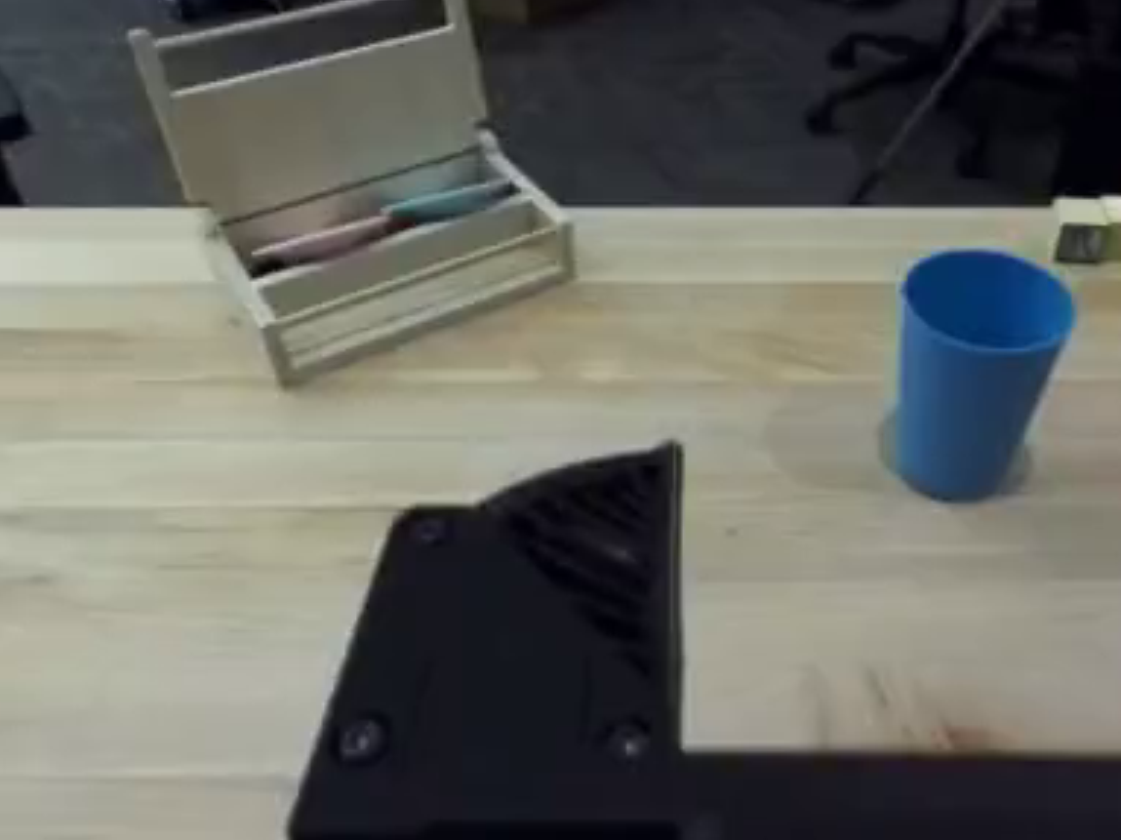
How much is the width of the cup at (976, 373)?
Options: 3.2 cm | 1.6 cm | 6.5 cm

6.5 cm

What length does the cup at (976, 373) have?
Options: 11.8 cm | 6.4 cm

11.8 cm

